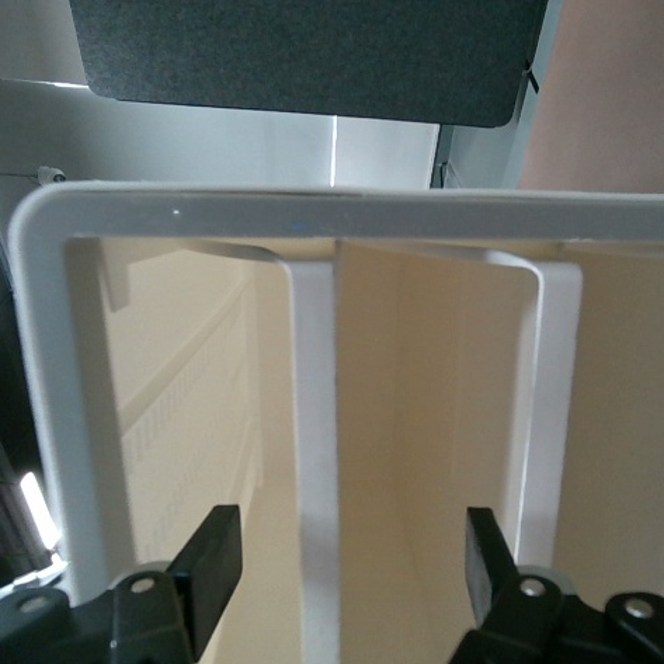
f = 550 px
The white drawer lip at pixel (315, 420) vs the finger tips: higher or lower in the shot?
higher
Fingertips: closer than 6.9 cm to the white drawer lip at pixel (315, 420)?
yes
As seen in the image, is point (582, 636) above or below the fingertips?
below
